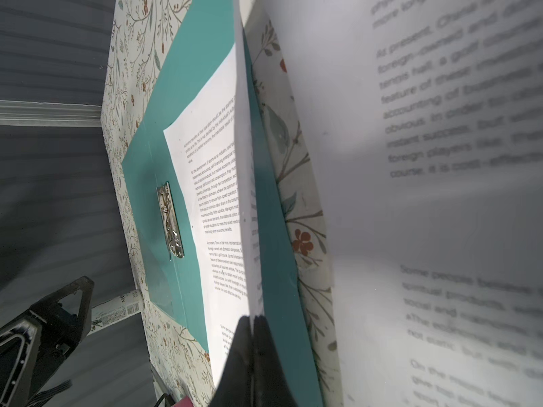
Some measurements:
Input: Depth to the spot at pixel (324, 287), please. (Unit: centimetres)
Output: 13.4
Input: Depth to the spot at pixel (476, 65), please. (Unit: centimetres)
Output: 7.5
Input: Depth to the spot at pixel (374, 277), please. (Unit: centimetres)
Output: 11.1
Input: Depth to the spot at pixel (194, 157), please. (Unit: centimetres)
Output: 22.2
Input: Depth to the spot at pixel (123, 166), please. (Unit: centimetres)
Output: 50.8
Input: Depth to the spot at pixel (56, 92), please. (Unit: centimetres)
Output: 56.5
